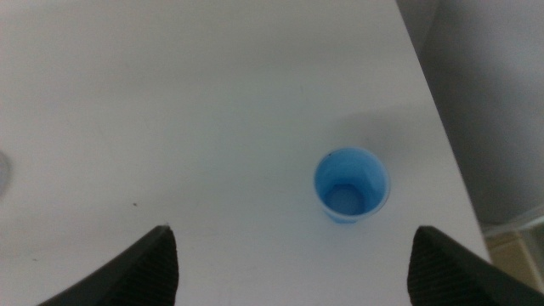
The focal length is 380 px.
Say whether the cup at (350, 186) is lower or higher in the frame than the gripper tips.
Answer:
The cup at (350, 186) is higher in the frame.
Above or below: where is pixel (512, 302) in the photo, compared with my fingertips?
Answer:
Pixel (512, 302) appears below the fingertips in the photo.
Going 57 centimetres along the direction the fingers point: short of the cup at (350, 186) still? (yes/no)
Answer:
No.
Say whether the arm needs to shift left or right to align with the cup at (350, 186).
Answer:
Going by the photo, right.
